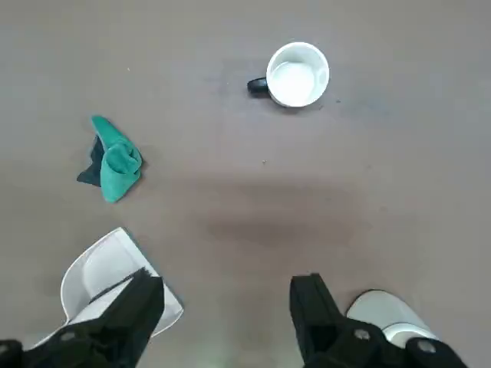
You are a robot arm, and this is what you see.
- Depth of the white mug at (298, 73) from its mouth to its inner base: 72 mm
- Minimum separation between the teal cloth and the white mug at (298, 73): 231 mm
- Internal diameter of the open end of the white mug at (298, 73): 88 mm
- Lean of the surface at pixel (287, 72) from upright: 84 degrees
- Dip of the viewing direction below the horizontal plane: 78 degrees
